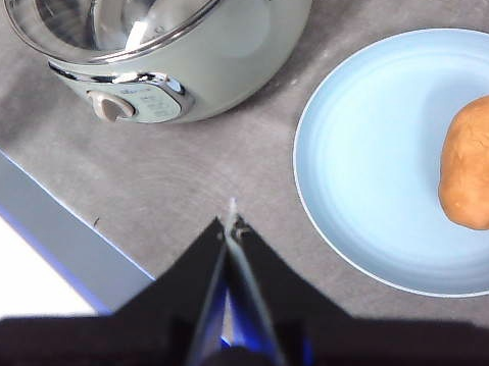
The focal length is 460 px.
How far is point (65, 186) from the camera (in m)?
0.467
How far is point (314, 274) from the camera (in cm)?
35.4
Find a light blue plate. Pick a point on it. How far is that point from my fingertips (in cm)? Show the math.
Where the fingertips would meet: pixel (229, 227), depth ~ 13.4 cm
Light blue plate: pixel (375, 121), depth ~ 37.3 cm
Forward = object depth - fingertip depth = 37.3 - 13.4 = 23.9 cm
Right of the fingertips ~ 11.8 cm
Down from the fingertips ~ -3.9 cm
Total distance = sqrt(forward**2 + right**2 + down**2) = sqrt(23.9**2 + 11.8**2 + (-3.9)**2) = 26.9 cm
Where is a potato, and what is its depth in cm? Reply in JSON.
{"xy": [488, 154], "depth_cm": 28.6}
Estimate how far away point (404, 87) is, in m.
0.373
